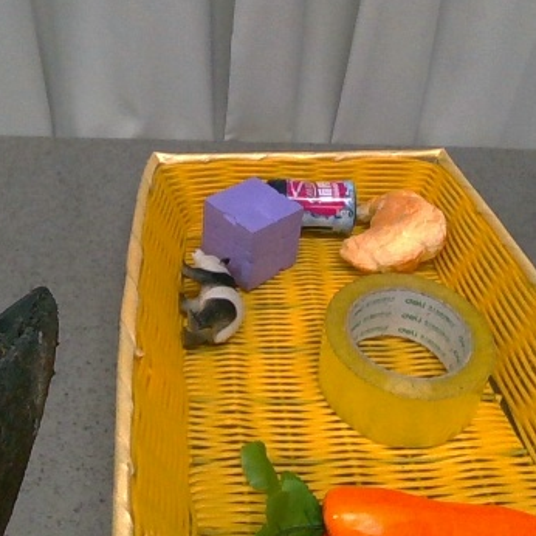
**Which half of the photo would a careless crop have to discard to lose the tape @ [400, 409], left or right?**
Right.

**Where would you grab the yellow basket @ [530, 453], its right or left side, to pull it in toward the middle of the image?**
Left.

**Left or right: which direction should I push the tape @ [400, 409] to close its gap with the photo's centre line?**
Left.

**If an object at the centre and the yellow basket @ [530, 453] were listed from right to left, would the yellow basket @ [530, 453] be listed after or before the centre object?**
Before.

